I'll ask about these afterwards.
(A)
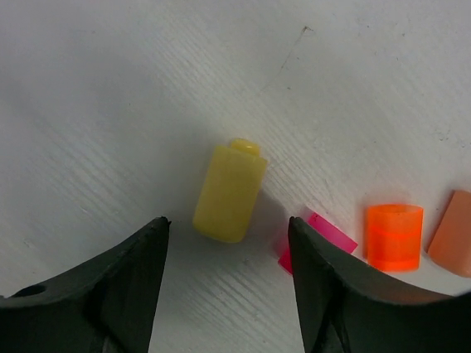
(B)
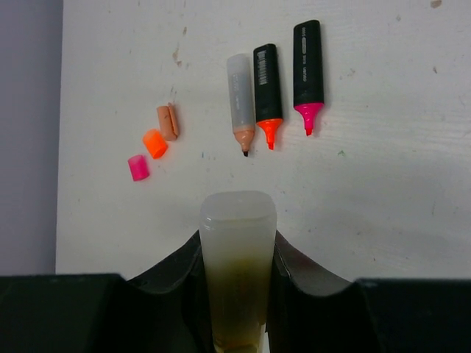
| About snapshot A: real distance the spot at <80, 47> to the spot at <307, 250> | 126 millimeters |
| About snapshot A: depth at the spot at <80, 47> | 141 millimeters |
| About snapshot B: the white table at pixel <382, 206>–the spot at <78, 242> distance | 496 millimeters |
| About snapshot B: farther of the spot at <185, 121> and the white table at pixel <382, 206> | The spot at <185, 121> |
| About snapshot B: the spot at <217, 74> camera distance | 319 millimeters |
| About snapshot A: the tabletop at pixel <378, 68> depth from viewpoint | 151 millimeters |
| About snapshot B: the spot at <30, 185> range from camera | 548 millimeters |
